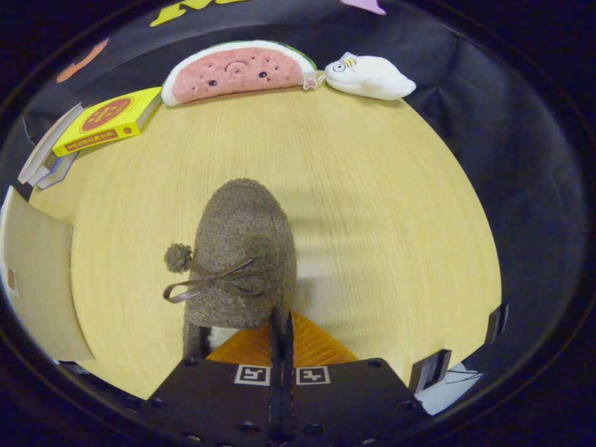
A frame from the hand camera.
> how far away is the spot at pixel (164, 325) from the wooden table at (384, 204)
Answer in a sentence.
The actual distance between the wooden table at (384, 204) and the spot at pixel (164, 325) is close to 303 mm.
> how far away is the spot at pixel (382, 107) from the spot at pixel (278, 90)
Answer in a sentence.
The actual distance between the spot at pixel (278, 90) and the spot at pixel (382, 107) is close to 227 mm.
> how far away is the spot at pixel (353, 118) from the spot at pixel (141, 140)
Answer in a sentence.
The actual distance between the spot at pixel (141, 140) and the spot at pixel (353, 118) is close to 393 mm.
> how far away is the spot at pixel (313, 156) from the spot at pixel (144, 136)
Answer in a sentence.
The actual distance between the spot at pixel (144, 136) and the spot at pixel (313, 156) is close to 314 mm.
